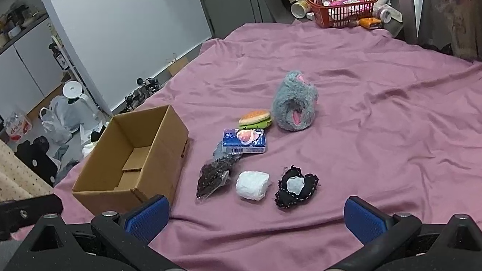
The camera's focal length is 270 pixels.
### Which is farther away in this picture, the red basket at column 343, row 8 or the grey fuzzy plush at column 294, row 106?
red basket

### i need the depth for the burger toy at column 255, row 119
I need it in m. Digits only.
0.485

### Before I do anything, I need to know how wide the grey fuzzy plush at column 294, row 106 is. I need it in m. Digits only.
0.073

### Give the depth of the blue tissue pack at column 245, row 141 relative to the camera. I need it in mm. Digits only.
448

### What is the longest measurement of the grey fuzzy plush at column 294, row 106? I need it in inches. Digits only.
4.1

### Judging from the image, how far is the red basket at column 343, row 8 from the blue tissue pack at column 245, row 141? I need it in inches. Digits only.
21.4

